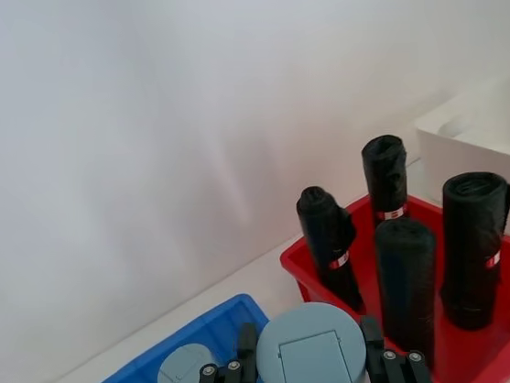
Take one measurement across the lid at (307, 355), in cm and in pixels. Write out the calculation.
True size ≈ 4.9 cm
Edges: (256, 355), (365, 355)
Apparent size = 365 − 256 = 109 px
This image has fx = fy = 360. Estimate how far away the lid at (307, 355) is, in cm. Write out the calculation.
Distance = focal length × true size / apparent size = 360 × 4.9 / 109 = 16.2 cm
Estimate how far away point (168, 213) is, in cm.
42.8
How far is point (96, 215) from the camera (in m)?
0.38
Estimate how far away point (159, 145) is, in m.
0.39
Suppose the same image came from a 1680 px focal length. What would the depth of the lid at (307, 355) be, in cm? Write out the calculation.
Distance = focal length × true size / apparent size = 1680 × 4.9 / 109 = 75.5 cm
